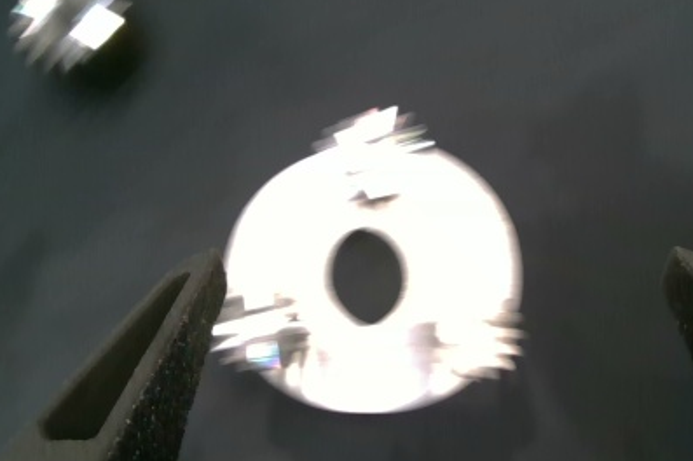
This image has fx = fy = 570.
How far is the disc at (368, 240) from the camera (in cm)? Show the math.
Physical size ≈ 15.3 cm
Opposite edges: (363, 413), (372, 109)
Apparent size = sqrt((372 - 363)^2 + (413 - 109)^2) = 304 px
Distance from the camera = focal length * physical size / apparent size = 570 * 15.3 / 304 = 28.7 cm
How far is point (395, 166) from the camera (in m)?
0.28
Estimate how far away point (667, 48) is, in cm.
29.4
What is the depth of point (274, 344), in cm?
28.0
